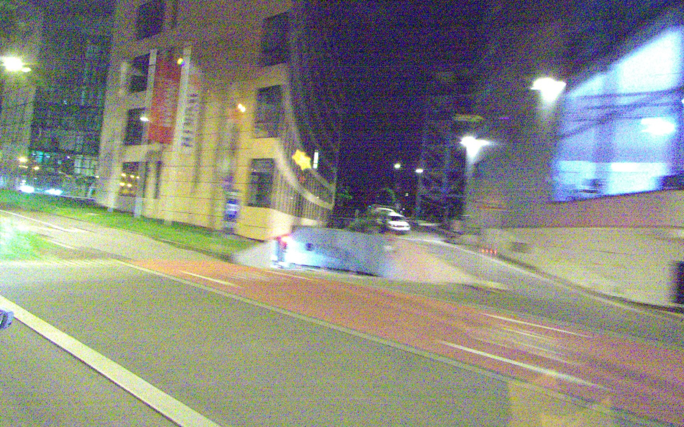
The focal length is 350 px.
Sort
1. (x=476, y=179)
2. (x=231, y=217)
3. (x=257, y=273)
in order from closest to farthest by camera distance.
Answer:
(x=257, y=273) < (x=231, y=217) < (x=476, y=179)

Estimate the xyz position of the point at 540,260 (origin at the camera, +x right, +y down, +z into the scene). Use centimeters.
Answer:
(1141, 209, 2037)

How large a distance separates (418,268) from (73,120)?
170 ft

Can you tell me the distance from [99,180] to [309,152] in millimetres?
21758

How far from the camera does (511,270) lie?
14018 mm

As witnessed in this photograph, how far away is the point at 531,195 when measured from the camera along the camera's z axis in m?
17.6

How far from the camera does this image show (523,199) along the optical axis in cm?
1850

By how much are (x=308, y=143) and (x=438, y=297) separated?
3361 cm

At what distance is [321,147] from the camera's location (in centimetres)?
5201

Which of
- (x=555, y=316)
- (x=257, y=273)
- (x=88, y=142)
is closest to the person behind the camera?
(x=555, y=316)

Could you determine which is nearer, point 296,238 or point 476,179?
point 476,179

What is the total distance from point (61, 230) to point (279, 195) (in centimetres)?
1075

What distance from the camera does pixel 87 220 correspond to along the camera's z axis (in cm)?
1551

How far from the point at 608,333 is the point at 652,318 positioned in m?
3.74

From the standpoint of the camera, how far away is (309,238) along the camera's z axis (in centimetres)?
3085

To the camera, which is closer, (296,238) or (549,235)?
(549,235)

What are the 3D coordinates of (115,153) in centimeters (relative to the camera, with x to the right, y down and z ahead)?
(-1582, -463, 2440)

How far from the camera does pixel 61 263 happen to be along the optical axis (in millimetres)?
6591

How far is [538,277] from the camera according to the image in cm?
1311

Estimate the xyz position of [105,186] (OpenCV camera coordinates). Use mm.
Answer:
(-16848, -2500, 24870)

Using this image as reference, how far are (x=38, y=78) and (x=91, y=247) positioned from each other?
11.1 meters

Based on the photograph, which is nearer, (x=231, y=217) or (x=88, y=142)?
(x=231, y=217)

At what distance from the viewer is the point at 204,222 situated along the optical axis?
752 inches
